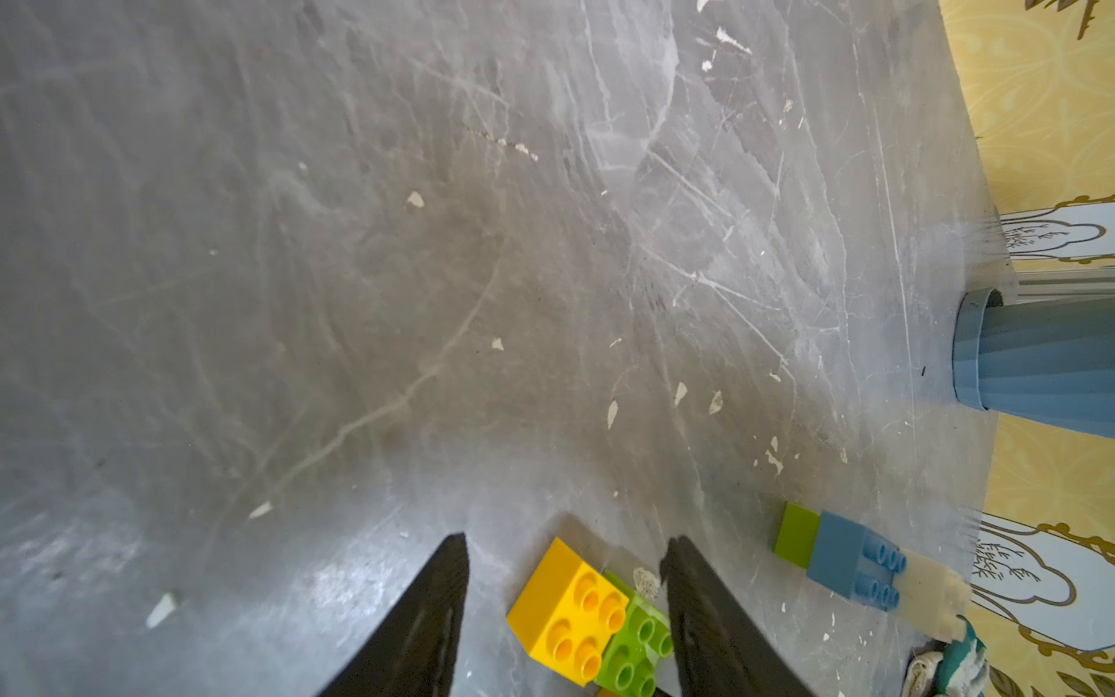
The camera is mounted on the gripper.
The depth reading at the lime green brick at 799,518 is 9 inches.
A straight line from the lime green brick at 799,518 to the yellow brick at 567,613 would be 7 inches long.
